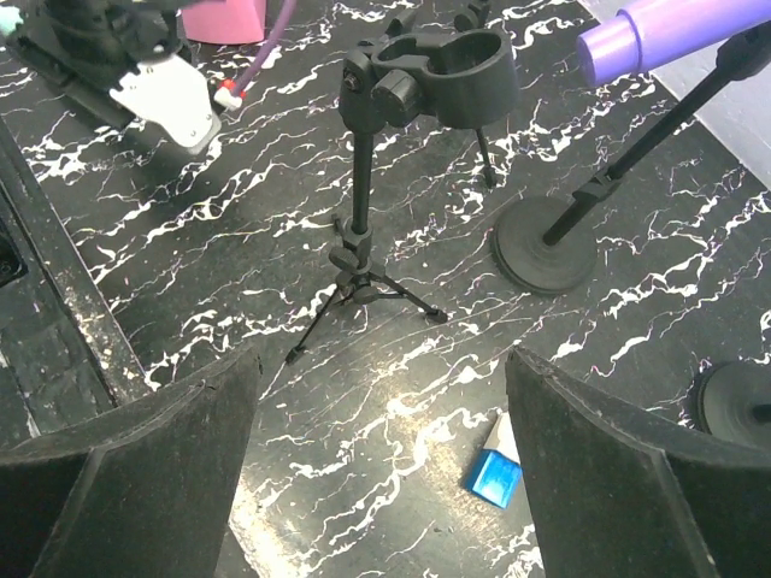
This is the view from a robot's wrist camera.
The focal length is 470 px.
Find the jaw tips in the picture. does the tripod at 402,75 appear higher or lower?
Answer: In the picture, the tripod at 402,75 appears higher than the jaw tips.
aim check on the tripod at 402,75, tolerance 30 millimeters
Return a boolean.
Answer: False
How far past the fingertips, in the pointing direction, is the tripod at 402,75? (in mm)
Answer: 78 millimeters more.
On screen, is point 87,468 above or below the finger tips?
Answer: In the picture, point 87,468 is below the finger tips.
